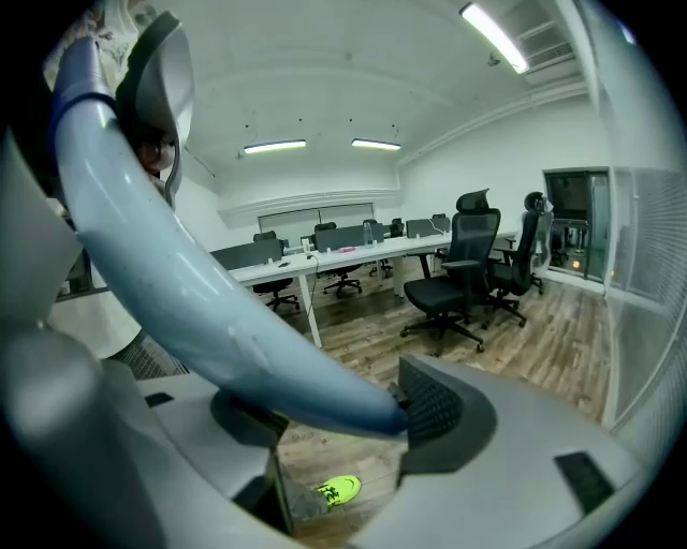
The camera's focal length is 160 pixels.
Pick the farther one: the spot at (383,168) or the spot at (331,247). the spot at (383,168)
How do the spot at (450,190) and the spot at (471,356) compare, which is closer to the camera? the spot at (471,356)
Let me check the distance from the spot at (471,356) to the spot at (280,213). 16.6ft
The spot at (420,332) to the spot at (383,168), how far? 15.9ft
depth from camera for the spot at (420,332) 4.6ft
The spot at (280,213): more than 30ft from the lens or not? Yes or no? no
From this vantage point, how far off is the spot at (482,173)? 7.7ft
